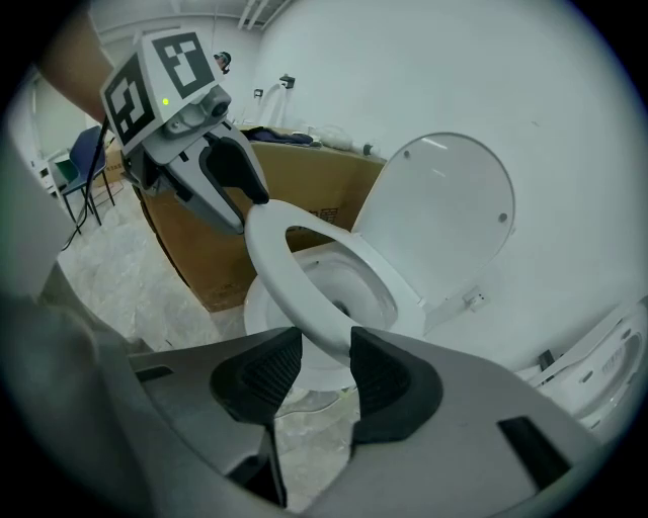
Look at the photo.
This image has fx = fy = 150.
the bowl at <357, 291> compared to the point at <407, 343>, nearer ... The point at <407, 343>.
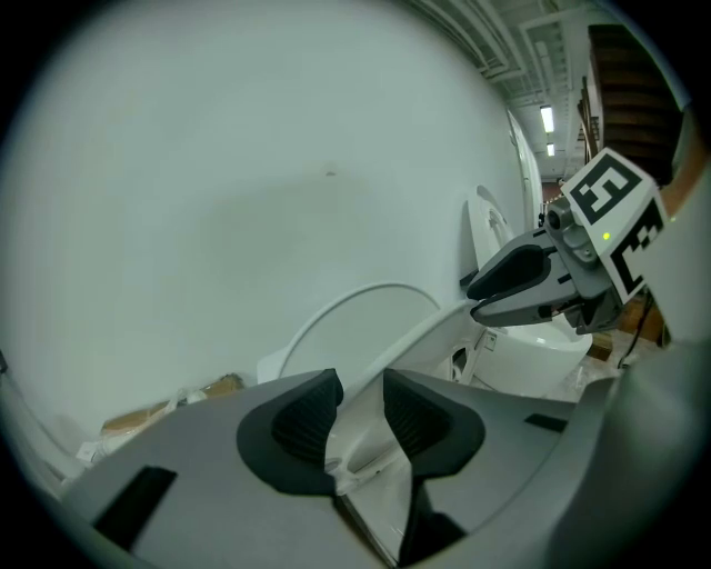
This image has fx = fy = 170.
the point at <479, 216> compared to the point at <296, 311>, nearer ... The point at <296, 311>.
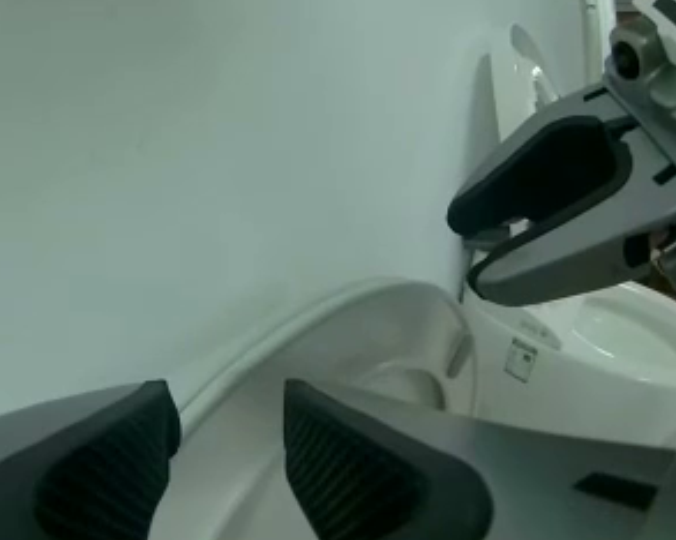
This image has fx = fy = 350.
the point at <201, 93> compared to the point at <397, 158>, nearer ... The point at <201, 93>.
